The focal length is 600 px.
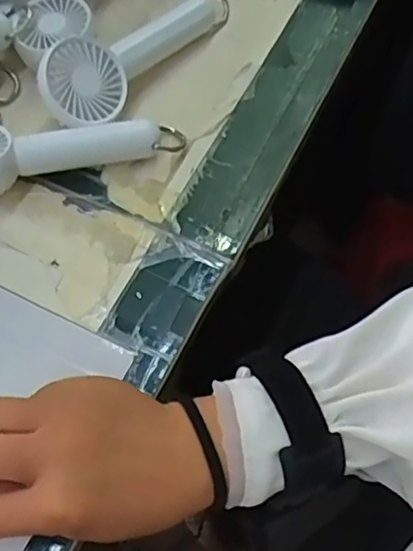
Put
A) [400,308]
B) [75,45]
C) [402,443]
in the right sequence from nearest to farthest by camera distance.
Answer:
[402,443], [400,308], [75,45]

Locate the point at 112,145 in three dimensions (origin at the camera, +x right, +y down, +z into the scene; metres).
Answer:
(-0.061, -0.083, 0.394)

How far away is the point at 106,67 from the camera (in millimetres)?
409

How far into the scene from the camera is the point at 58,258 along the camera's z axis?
1.243 ft

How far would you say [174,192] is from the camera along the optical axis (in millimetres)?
402

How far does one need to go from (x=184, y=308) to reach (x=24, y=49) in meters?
0.216

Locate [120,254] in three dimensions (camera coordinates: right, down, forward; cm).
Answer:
(-5.5, -1.3, 38.1)

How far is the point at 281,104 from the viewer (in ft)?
1.427

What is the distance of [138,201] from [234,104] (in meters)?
0.101

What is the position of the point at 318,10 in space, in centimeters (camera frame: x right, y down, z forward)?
(8.4, -20.0, 47.8)

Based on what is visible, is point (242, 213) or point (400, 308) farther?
point (242, 213)

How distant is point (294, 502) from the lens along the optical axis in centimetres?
32.1

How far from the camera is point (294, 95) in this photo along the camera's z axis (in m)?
0.440

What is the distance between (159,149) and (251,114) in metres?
0.073

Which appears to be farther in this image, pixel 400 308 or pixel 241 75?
pixel 241 75

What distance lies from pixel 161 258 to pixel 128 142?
3.09 inches

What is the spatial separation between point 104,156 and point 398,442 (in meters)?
0.249

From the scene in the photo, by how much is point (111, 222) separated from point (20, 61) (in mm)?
147

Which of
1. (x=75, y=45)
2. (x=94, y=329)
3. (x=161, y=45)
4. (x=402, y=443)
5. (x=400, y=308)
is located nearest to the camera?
(x=402, y=443)

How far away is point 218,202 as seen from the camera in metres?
0.398

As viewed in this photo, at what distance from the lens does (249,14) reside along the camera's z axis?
475 millimetres

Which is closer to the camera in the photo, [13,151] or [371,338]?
[371,338]

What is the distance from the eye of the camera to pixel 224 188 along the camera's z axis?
0.403 metres
